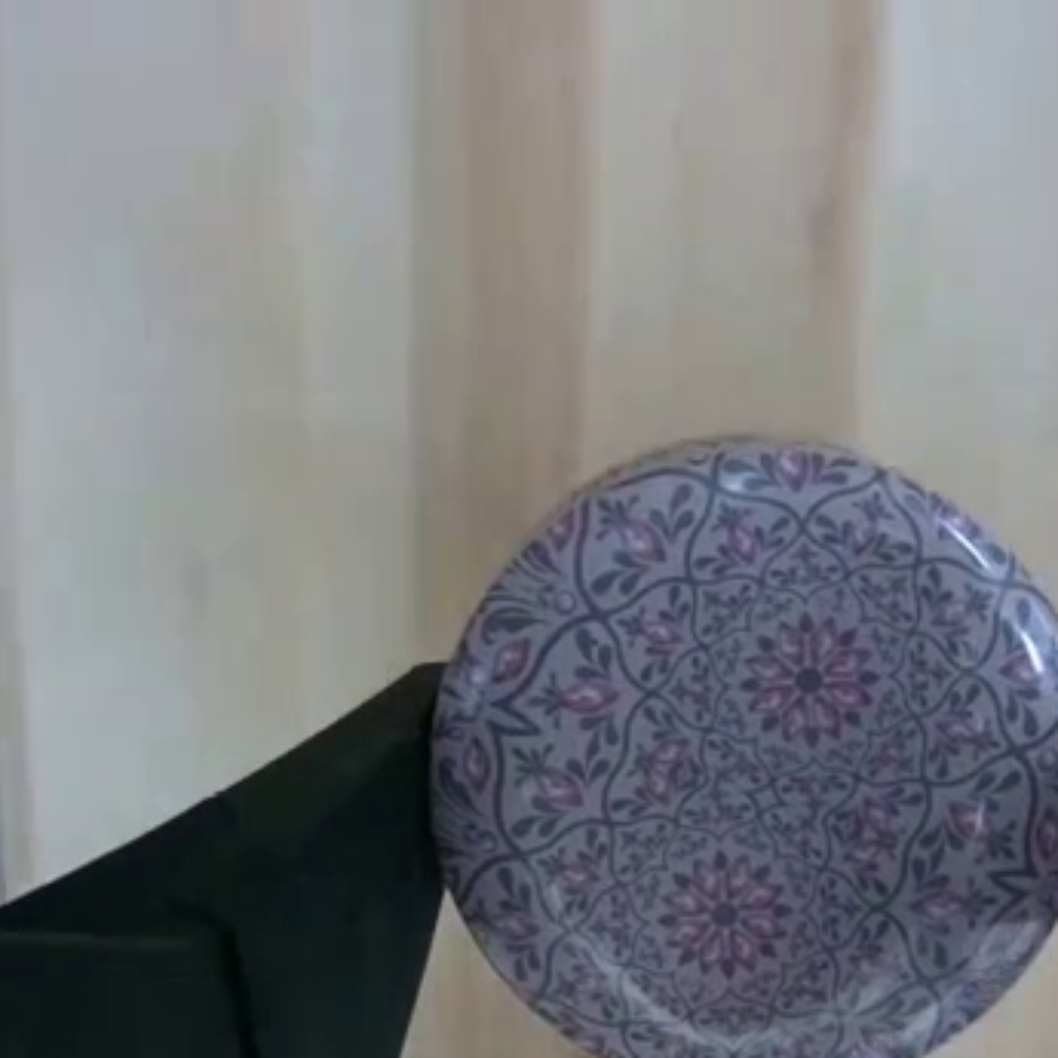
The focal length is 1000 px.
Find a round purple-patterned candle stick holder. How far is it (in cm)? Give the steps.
Pixel: (765, 777)
Opposite edges: (580, 1045), (944, 499)
Span in pixels = sqrt((944 - 580)^2 + (1045 - 499)^2) = 656 px
Actual span: about 5.9 cm
Depth = focal length * actual span / span in pixels = 1000 * 5.9 / 656 = 9.0 cm
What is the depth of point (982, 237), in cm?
15.2
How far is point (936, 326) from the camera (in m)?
0.154
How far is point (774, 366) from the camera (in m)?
0.155
